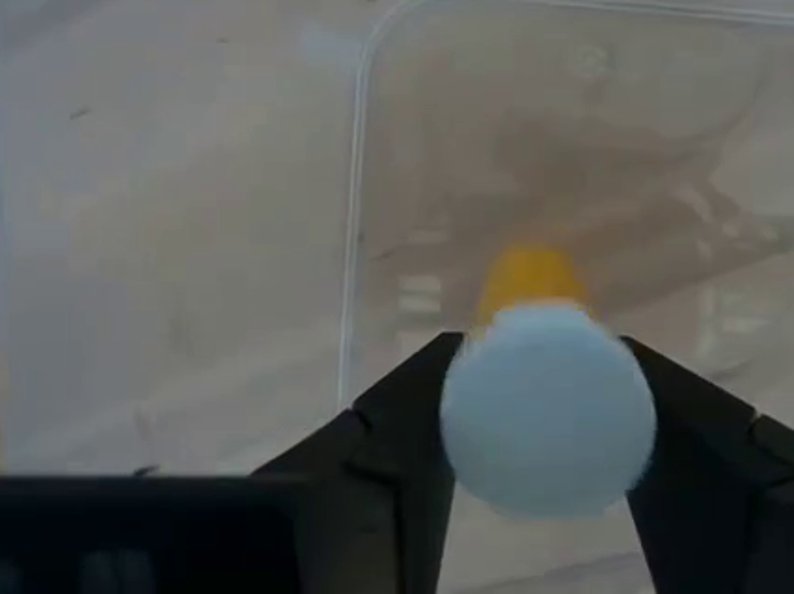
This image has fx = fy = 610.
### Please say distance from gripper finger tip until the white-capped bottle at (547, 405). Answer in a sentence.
The distance from the fingertips to the white-capped bottle at (547, 405) is 0.035 meters.

